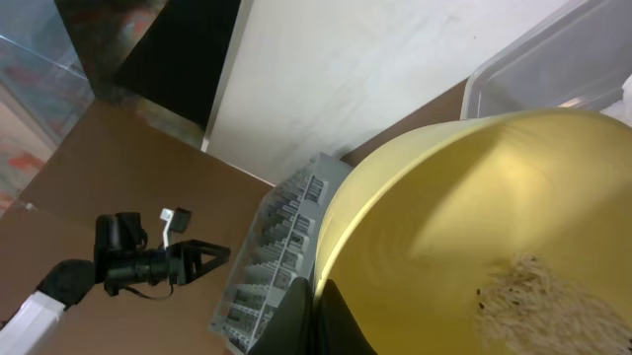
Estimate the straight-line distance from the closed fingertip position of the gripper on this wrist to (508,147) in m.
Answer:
0.095

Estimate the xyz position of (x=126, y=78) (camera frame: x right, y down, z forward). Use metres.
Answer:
(-0.587, -0.312, 1.002)

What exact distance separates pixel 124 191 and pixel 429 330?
1143 mm

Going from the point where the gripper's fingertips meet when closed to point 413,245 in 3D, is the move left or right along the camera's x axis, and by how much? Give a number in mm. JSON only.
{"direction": "right", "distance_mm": 48}

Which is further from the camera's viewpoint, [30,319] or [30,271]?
[30,271]

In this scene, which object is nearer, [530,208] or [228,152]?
[530,208]

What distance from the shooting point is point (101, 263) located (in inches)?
21.05

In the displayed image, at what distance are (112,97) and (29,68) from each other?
0.417m

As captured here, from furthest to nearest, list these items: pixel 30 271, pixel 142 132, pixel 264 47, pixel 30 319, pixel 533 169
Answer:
pixel 142 132 → pixel 30 271 → pixel 264 47 → pixel 30 319 → pixel 533 169

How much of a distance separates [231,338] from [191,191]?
0.523 m

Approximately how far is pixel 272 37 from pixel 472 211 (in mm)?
559

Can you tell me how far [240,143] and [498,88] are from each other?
0.857 m

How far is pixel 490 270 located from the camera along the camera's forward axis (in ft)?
0.487

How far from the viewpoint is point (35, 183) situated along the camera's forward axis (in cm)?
97.0

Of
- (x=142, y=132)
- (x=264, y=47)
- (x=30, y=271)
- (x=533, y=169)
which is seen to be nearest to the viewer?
(x=533, y=169)

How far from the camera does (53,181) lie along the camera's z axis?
99.0 cm

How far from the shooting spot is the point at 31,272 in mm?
920

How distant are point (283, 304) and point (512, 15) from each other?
19.70 inches

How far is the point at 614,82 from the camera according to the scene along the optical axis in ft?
0.961

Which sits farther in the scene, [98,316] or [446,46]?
[98,316]

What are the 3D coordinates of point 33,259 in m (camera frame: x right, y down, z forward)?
(-0.818, 0.242, 0.927)

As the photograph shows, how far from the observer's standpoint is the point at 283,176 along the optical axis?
1175mm

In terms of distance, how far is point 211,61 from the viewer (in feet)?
2.558

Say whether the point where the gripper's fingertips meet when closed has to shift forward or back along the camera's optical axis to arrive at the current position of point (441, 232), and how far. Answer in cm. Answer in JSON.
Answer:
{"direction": "forward", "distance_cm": 5.5}

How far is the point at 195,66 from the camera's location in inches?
32.40

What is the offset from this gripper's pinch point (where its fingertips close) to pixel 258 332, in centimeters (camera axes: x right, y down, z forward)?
(-10.1, 25.2, 49.3)

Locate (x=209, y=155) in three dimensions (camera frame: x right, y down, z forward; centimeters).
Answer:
(-39.1, -8.3, 121.0)
